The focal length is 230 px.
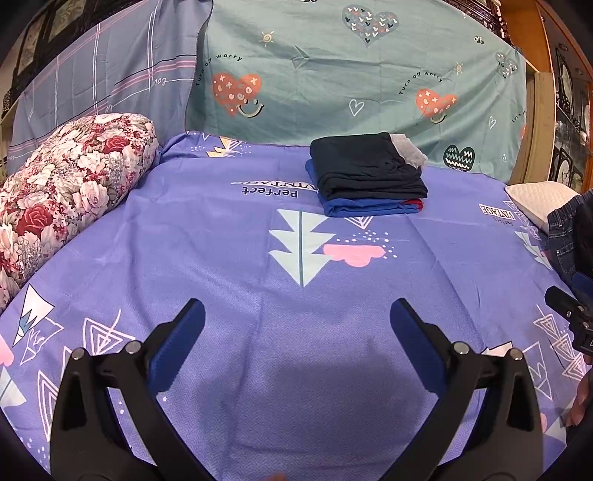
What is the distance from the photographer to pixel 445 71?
1.496 feet

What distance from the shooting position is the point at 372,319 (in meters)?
0.21

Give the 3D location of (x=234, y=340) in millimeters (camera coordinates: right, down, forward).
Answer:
(-58, 97, 190)

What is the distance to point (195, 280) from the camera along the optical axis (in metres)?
0.25

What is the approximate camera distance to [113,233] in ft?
1.00

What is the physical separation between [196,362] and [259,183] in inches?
13.48

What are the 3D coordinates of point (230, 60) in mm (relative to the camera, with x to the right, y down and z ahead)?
(-182, -482, 472)

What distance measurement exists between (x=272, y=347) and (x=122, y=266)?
0.784ft

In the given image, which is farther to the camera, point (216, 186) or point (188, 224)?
point (216, 186)

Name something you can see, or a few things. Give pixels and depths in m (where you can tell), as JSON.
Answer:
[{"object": "purple printed sheet", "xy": [222, 259], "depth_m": 0.284}, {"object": "floral bolster", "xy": [63, 185]}]

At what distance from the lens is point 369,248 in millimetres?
322

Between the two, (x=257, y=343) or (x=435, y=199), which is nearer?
(x=257, y=343)

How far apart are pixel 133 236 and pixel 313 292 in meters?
0.30

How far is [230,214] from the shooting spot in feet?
1.20

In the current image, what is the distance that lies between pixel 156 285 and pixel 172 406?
0.509ft

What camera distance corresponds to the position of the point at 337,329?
0.673 ft

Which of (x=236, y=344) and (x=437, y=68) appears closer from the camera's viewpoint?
(x=236, y=344)

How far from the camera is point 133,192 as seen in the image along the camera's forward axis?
421 mm
